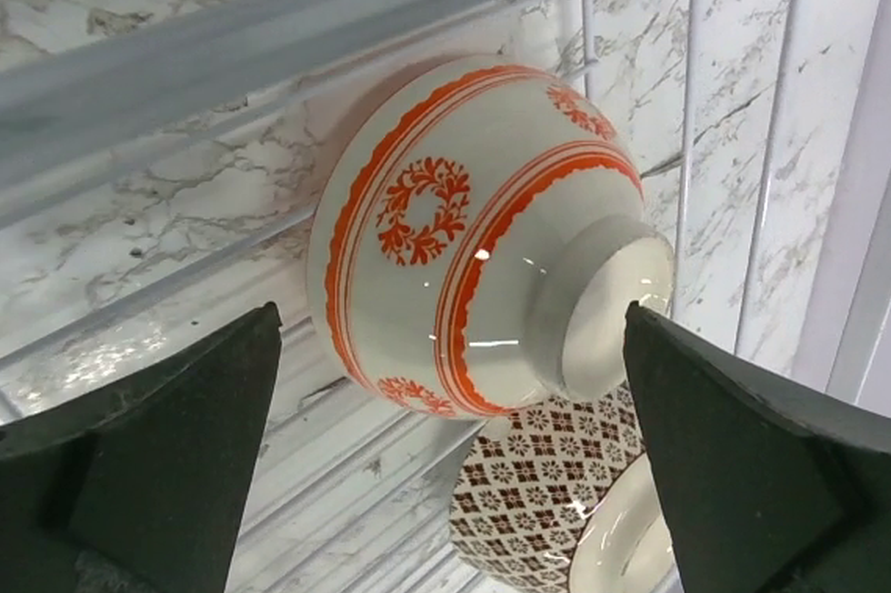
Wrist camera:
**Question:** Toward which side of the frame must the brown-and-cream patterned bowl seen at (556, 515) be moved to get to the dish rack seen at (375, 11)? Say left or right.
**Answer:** left

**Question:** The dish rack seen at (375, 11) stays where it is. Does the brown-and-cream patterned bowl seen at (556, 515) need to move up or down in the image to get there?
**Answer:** up

